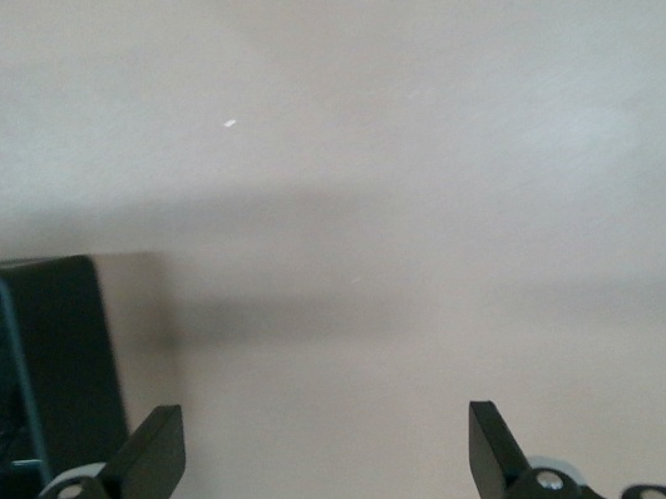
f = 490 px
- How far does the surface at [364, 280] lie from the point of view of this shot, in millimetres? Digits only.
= 368
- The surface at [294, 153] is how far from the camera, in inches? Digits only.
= 14.1
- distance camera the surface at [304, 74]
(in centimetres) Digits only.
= 34.8
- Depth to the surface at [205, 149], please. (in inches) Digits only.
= 14.5
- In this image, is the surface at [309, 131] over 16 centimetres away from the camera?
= Yes.
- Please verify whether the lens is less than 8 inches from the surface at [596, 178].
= No.
